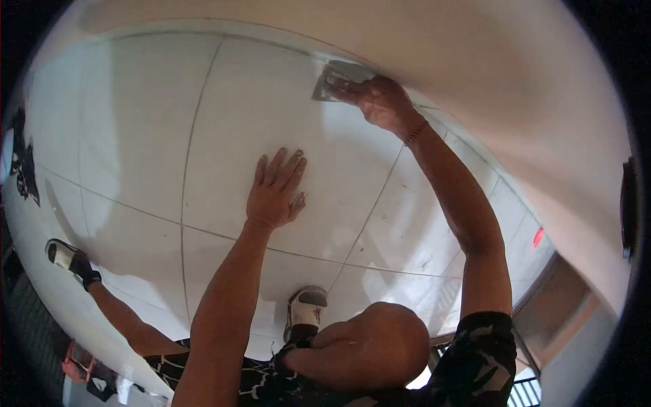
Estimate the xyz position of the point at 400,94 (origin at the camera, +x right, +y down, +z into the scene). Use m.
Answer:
(0.123, -0.169, 0.258)

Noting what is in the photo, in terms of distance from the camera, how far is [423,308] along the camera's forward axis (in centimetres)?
71.0

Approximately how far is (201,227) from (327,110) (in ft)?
1.167

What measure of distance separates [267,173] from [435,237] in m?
0.485

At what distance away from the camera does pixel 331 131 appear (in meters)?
0.368

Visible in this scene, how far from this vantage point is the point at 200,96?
0.292m

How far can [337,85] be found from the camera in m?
0.299

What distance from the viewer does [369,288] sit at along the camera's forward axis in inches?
23.15

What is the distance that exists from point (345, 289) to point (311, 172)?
346 mm

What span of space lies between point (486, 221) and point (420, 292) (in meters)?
0.525

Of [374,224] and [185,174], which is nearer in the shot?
[185,174]

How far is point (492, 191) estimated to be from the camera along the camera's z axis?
0.491 metres

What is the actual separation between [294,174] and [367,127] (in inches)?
6.53

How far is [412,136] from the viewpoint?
0.877 feet

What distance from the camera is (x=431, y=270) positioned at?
0.599m

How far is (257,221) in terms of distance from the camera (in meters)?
0.381

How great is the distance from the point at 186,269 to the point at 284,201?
1.108 ft

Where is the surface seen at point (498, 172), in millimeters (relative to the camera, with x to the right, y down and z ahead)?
(555, -113, 454)

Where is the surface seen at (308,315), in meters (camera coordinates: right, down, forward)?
(-0.025, 0.293, 0.529)
